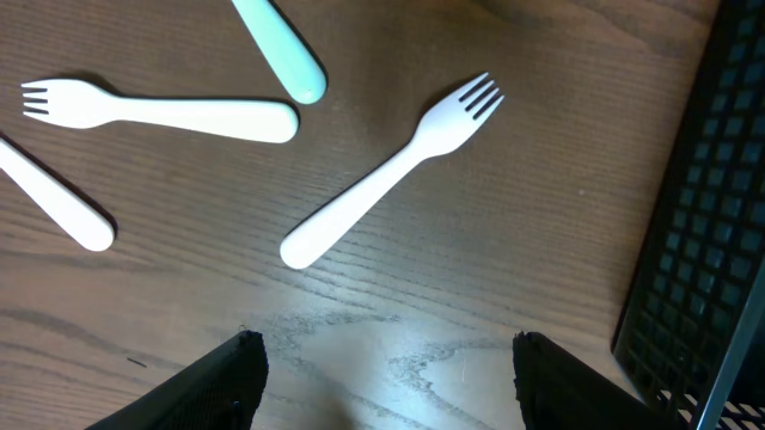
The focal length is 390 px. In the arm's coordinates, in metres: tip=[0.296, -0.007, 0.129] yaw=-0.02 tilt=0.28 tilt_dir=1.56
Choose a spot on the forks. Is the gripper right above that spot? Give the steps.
Forks: at (383, 179)
Going straight down, the gripper lands at: (384, 230)
Error right in the image ~ -0.002 m
Error up in the image ~ 0.031 m
Image right, in the arm's axes = (cos(yaw), sin(yaw)) = (cos(-0.02), sin(-0.02)) = (1.000, -0.020)
Image up, in the arm's axes = (-sin(yaw), cos(yaw)) = (0.020, 1.000)
Move = error right * image right + error up * image up = -0.002 * (1.000, -0.020) + 0.031 * (0.020, 1.000) = (-0.001, 0.031) m
Goal = tip + move = (0.296, -0.007) + (-0.001, 0.031) = (0.295, 0.024) m
Length of the move = sqrt((-0.001)**2 + 0.031**2) = 0.031 m
Lined up (within 0.02 m)? 0.031 >= 0.02, so no
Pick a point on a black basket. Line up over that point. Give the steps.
Black basket: at (707, 239)
Going straight down, the gripper lands at: (384, 230)
Error right in the image ~ 0.155 m
Error up in the image ~ 0.009 m (as if seen from straight overhead; perspective puts the point's pixel below the landing spot)
Image right, in the arm's axes = (cos(yaw), sin(yaw)) = (cos(-0.02), sin(-0.02)) = (1.000, -0.020)
Image up, in the arm's axes = (-sin(yaw), cos(yaw)) = (0.020, 1.000)
Move = error right * image right + error up * image up = 0.155 * (1.000, -0.020) + 0.009 * (0.020, 1.000) = (0.155, 0.006) m
Goal = tip + move = (0.296, -0.007) + (0.155, 0.006) = (0.451, -0.001) m
Length of the move = sqrt(0.155**2 + 0.006**2) = 0.155 m
Lined up to begin with (within 0.02 m)? 0.155 >= 0.02, so no
